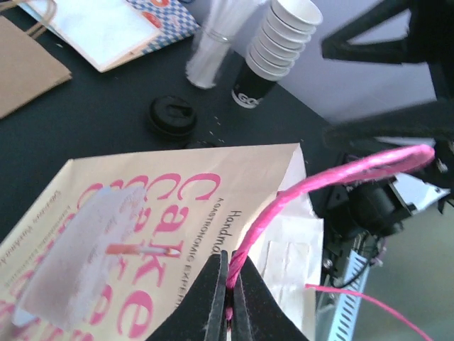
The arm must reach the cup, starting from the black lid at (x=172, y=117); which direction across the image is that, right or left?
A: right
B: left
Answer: A: right
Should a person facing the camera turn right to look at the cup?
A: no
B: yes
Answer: A: no
